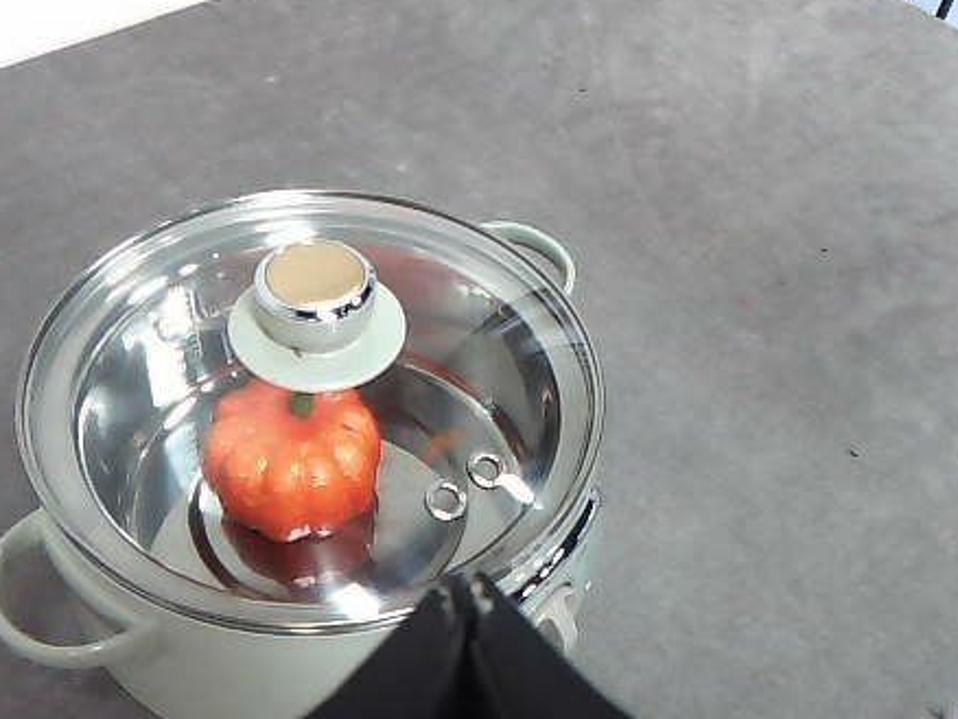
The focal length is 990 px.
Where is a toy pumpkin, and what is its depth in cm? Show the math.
Pixel: (296, 464)
Edges: (205, 455), (377, 472)
Apparent size = sqrt((377 - 205)**2 + (472 - 455)**2) = 173 px
True size ~ 7.7 cm
Depth = focal length * true size / apparent size = 990 * 7.7 / 173 = 44.1 cm
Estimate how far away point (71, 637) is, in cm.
48.4
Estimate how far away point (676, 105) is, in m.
0.821
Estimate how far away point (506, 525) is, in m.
0.427
